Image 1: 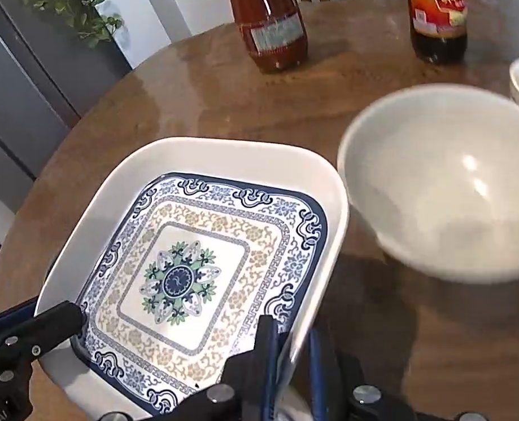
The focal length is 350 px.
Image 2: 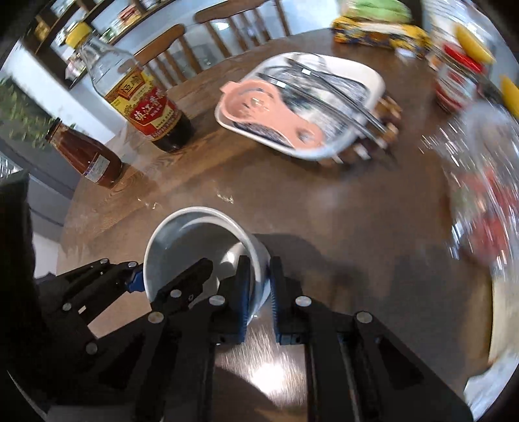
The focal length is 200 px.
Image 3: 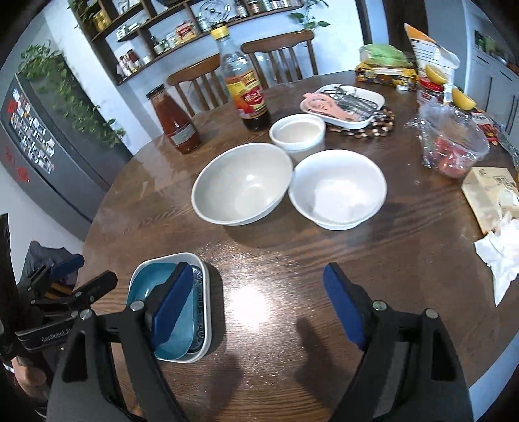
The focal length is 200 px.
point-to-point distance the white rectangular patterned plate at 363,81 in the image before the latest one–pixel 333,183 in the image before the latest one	116 millimetres
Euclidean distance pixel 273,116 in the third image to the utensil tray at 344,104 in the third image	179 millimetres
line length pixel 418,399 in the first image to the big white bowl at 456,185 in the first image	141 millimetres
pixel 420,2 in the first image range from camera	262 millimetres
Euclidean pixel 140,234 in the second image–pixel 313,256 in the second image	217 millimetres
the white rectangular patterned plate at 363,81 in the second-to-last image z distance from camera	150 millimetres
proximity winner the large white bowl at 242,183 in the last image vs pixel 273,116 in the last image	The large white bowl at 242,183 in the last image
